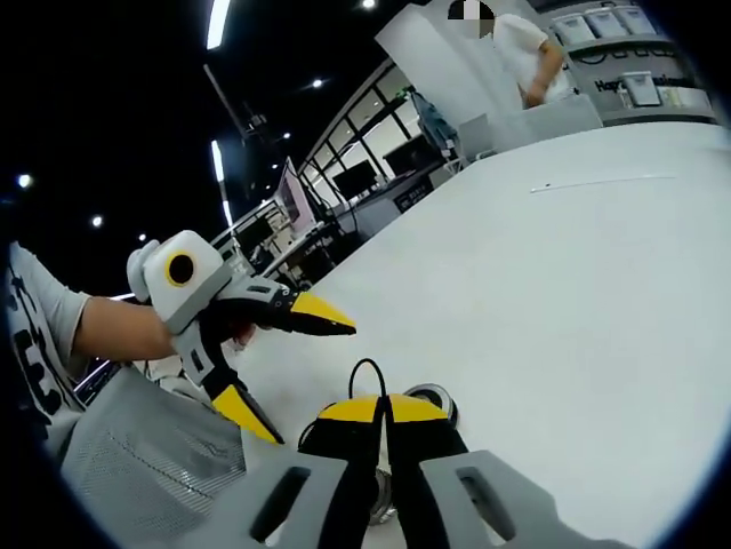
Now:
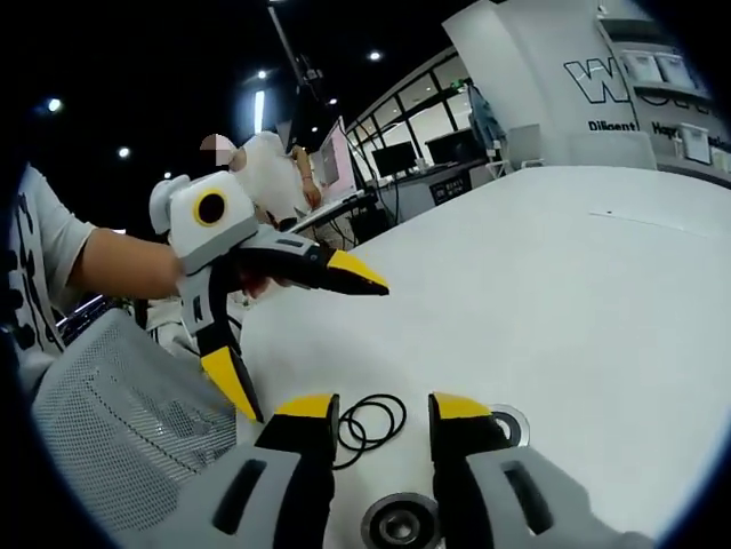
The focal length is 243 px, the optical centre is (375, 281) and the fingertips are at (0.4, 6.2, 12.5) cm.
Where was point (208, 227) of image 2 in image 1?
[183, 286]
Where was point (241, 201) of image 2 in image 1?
[208, 256]
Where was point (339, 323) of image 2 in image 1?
[331, 350]
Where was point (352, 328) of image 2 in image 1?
[343, 353]
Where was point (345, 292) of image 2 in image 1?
[316, 333]
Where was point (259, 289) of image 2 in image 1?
[246, 336]
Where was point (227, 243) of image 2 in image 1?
[205, 296]
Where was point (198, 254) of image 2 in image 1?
[180, 314]
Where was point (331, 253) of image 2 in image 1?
[295, 296]
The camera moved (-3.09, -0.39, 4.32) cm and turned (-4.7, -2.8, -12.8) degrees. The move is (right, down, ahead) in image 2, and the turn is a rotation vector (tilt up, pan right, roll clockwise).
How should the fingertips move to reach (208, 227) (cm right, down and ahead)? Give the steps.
In image 1: (183, 286)
Lens distortion: too large to triangulate
Estimated depth ≈ 14.7 cm
Right of the camera ≈ -12.5 cm
Down from the camera ≈ -4.1 cm
From the fingertips = (right, down, depth) − fingertips = (-12.5, -4.1, 14.7) − (0.4, 6.2, 12.5) = (-12.9, -10.3, 2.2) cm
If I closed now, would that point be between the fingertips? no
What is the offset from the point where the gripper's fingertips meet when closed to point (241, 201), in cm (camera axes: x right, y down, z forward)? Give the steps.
In image 1: (208, 256)
Lens distortion: too large to triangulate
Estimated depth ≈ 16.5 cm
Right of the camera ≈ -10.7 cm
Down from the camera ≈ -6.4 cm
From the fingertips = (right, down, depth) − fingertips = (-10.7, -6.4, 16.5) − (0.4, 6.2, 12.5) = (-11.1, -12.6, 4.0) cm
If I closed now, would that point be between the fingertips? no
